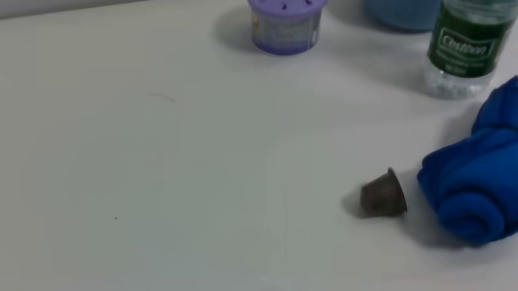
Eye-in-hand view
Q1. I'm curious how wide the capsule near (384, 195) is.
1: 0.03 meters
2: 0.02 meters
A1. 1

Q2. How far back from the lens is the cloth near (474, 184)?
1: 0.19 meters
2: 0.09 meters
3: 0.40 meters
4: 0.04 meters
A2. 3

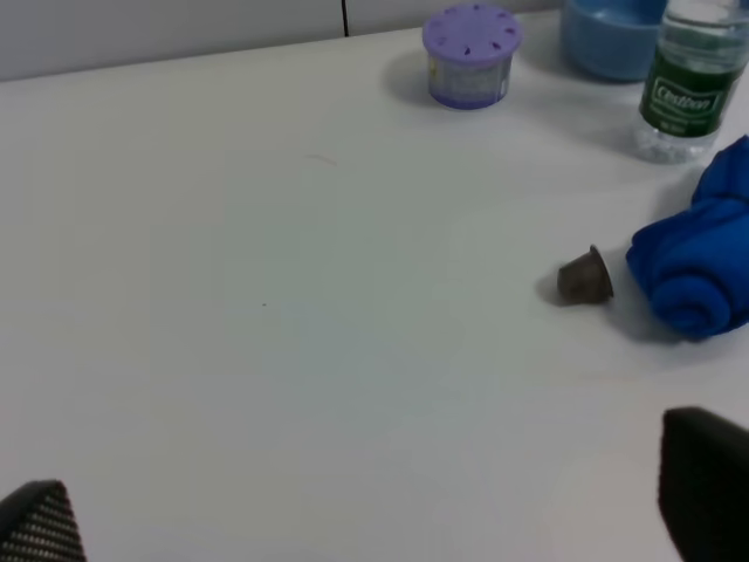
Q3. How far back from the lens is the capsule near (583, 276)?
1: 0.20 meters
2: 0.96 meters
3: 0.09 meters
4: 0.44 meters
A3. 4

